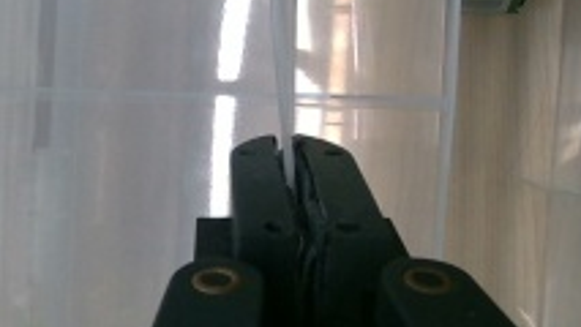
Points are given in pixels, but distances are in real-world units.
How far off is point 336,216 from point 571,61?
21.6 cm
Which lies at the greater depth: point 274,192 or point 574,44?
point 574,44
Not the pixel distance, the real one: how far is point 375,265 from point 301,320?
1.3 cm
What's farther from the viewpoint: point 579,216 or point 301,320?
point 579,216
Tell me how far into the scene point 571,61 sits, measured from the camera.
26.4 cm
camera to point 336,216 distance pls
8.6 cm
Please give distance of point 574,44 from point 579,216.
7.3 cm
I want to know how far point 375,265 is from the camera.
8.2 cm
